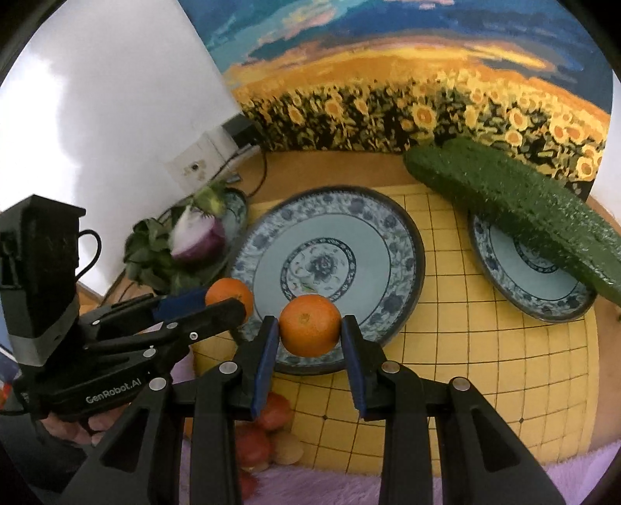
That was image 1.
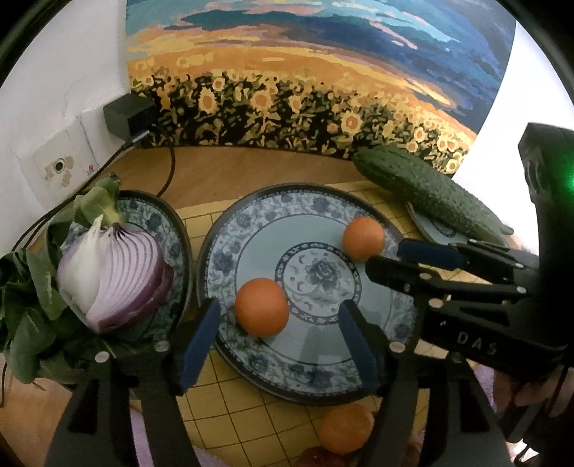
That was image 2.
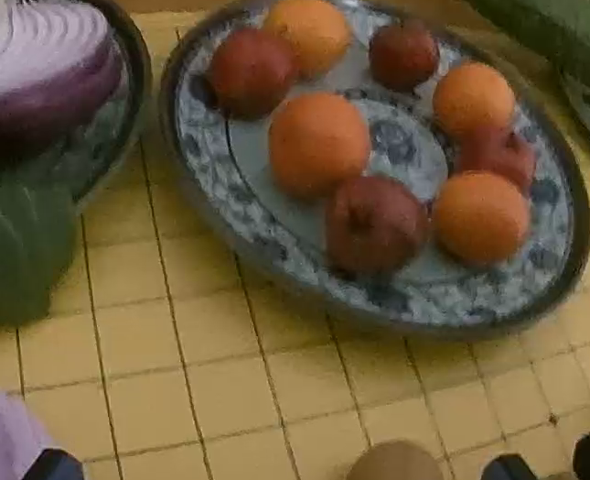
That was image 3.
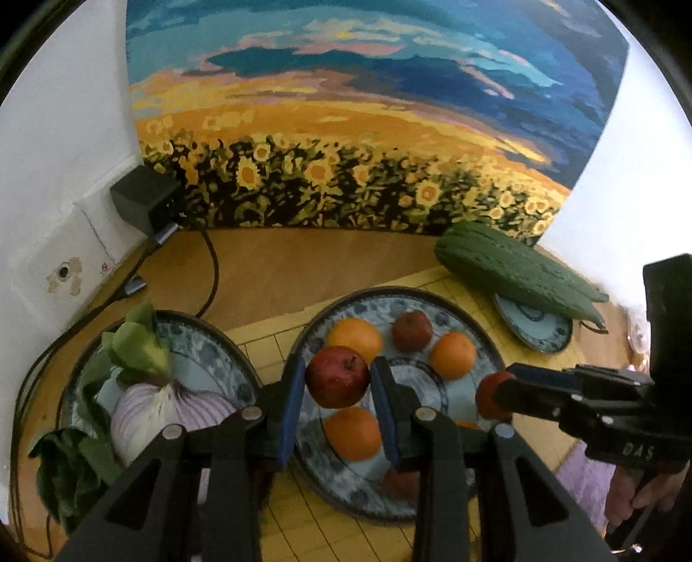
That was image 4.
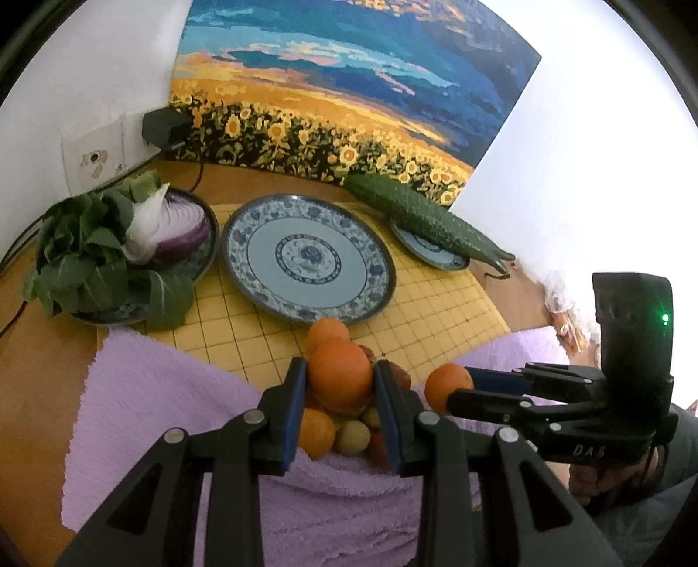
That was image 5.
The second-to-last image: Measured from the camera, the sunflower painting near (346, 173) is 0.22 meters away.
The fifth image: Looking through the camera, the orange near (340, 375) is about 0.11 meters away.
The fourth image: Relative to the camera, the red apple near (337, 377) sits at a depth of 0.11 meters.
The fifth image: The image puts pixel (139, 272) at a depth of 0.16 meters.
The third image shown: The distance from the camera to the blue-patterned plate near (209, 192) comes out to 0.17 meters.
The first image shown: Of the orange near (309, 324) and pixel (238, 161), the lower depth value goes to the orange near (309, 324).
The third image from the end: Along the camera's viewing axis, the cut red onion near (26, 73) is 0.13 meters out.
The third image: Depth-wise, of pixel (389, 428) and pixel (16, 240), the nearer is pixel (16, 240).
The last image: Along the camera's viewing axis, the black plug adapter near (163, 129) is 0.23 meters out.
